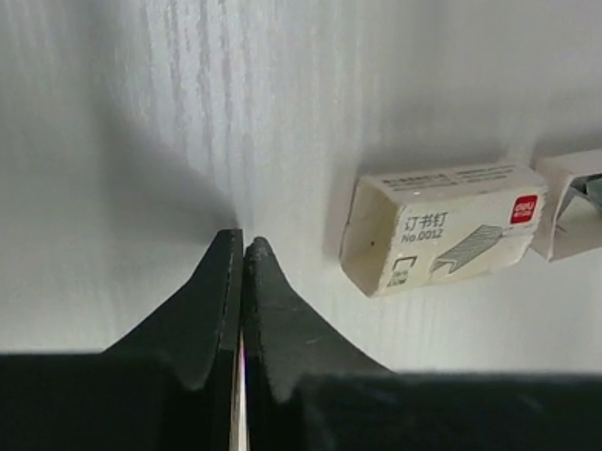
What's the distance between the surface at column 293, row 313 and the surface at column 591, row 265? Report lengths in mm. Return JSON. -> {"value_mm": 186}
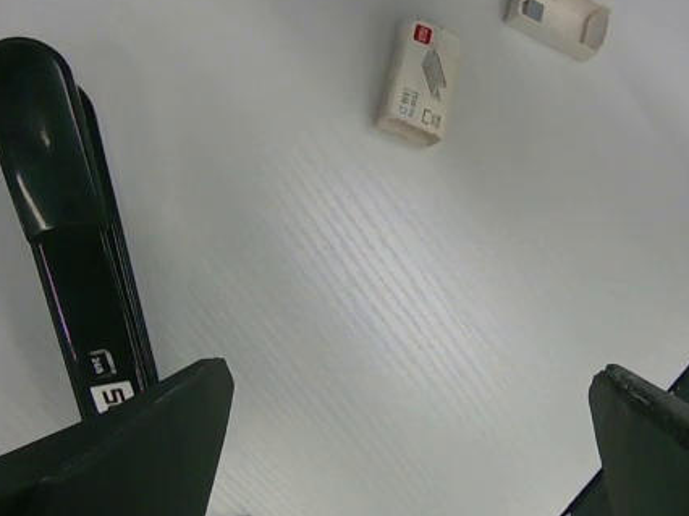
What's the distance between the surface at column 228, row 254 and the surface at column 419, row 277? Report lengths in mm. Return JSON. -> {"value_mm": 94}
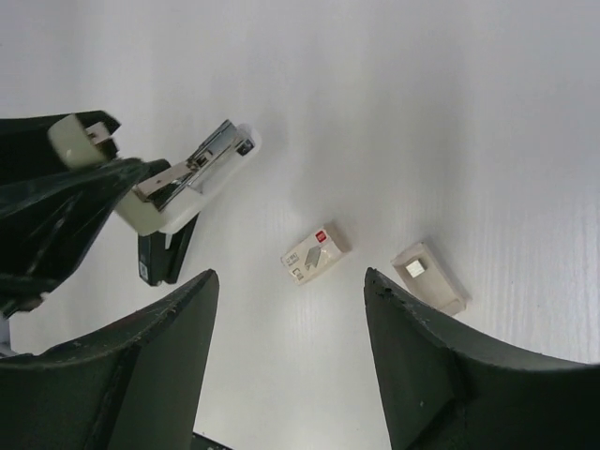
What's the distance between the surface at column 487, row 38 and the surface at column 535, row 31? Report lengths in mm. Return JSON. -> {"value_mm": 28}
